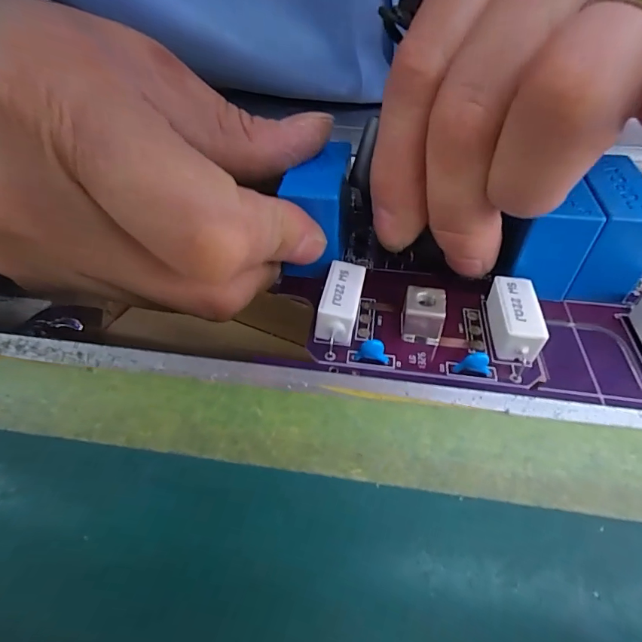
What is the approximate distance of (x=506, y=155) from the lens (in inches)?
3.07

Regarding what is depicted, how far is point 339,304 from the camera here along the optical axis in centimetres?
10.3

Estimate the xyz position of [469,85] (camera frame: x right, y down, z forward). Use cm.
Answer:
(2.8, -4.4, 7.8)

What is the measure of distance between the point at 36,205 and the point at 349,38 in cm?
13.2

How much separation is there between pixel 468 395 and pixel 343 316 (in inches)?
1.31

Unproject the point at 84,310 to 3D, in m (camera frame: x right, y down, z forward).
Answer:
(-0.129, -0.006, 0.227)

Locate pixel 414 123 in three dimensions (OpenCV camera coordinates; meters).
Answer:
(0.020, -0.043, 0.091)

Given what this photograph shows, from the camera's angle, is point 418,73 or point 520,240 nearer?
point 418,73

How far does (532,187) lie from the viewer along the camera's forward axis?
0.078 metres

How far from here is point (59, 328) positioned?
0.214 metres

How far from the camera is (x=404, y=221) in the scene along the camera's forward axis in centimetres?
10.7

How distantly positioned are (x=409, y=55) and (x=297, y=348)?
171 millimetres

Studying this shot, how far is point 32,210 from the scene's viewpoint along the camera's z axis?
83 millimetres

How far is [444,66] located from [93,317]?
21.7 cm

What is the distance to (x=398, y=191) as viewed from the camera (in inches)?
4.00

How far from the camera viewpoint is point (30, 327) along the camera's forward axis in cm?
20.3

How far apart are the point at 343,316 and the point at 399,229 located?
2.9 cm

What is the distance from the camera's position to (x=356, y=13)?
0.496ft
